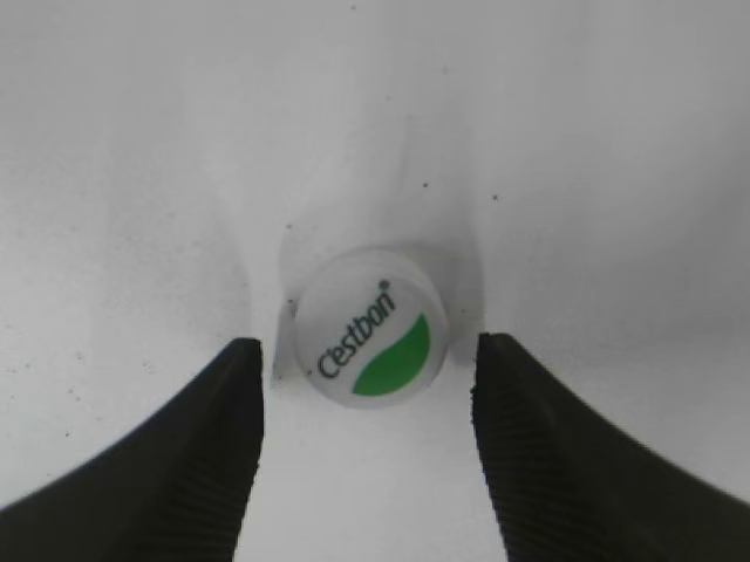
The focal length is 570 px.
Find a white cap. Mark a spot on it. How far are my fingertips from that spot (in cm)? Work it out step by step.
Where the fingertips would meet: pixel (372, 380), depth ≈ 12.1 cm
White cap: pixel (369, 342), depth ≈ 10.6 cm
Forward = object depth - fingertip depth = 10.6 - 12.1 = -1.5 cm
Right of the fingertips ≈ 0.0 cm
Down from the fingertips ≈ -1.0 cm
Straight-line distance = sqrt(forward^2 + right^2 + down^2) = sqrt((-1.5)^2 + 0.0^2 + (-1.0)^2) = 1.8 cm
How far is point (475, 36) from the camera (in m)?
0.10
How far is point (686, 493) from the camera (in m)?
0.07
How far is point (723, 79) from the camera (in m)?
0.10
